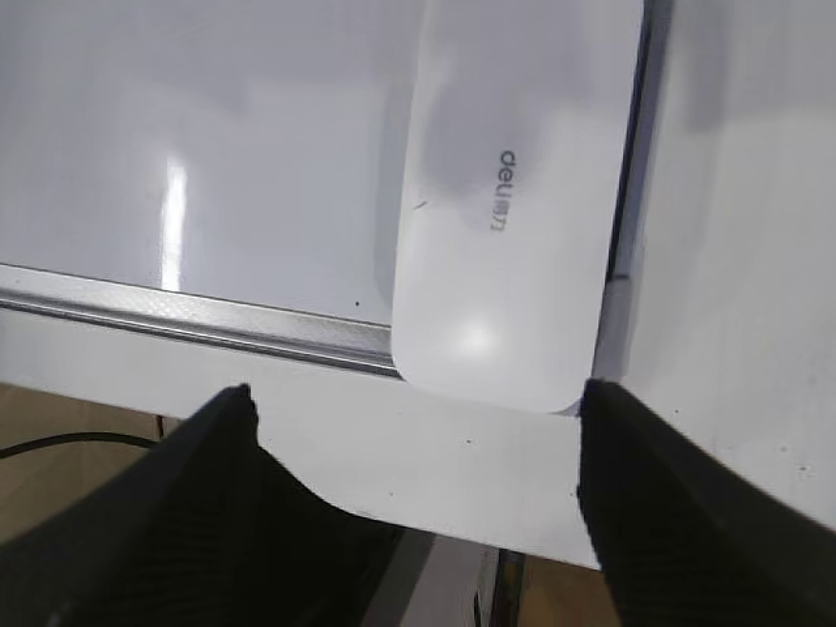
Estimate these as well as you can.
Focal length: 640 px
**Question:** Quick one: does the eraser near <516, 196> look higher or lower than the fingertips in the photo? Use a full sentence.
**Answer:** In the photo, the eraser near <516, 196> appears higher than the fingertips.

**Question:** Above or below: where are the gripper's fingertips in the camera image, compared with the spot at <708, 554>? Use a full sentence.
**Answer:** In the camera image, the gripper's fingertips are above the spot at <708, 554>.

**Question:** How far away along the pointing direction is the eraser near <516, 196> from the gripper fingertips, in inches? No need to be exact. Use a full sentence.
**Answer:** Counting only the direction the gripper points, the eraser near <516, 196> is ahead of the jaw tips by 3 in.

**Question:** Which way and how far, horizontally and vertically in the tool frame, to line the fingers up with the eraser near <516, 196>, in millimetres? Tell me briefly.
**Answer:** It's 31 mm to the right and 22 mm up.

